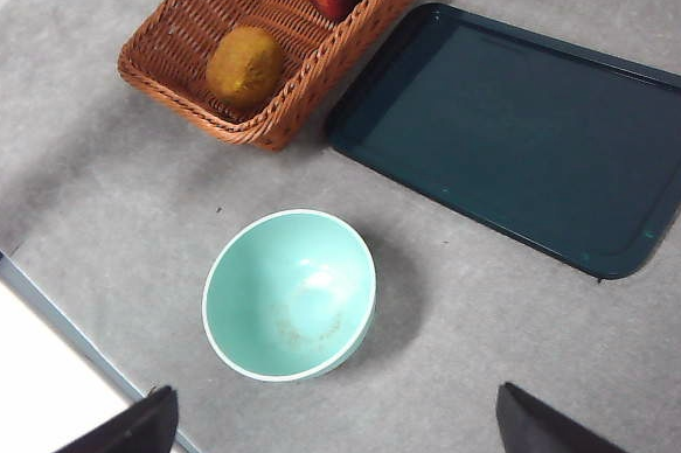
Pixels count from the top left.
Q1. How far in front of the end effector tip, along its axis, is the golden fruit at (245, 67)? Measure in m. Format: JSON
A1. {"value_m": 0.389}

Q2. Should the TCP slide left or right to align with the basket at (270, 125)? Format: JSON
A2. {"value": "left"}

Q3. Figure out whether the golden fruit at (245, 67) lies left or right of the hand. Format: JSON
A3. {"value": "left"}

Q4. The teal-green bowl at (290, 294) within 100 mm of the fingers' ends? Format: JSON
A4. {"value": false}

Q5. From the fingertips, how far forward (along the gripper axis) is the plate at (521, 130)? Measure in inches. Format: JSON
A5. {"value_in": 12.1}

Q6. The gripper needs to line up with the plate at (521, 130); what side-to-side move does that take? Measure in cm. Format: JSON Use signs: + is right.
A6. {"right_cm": 13.9}

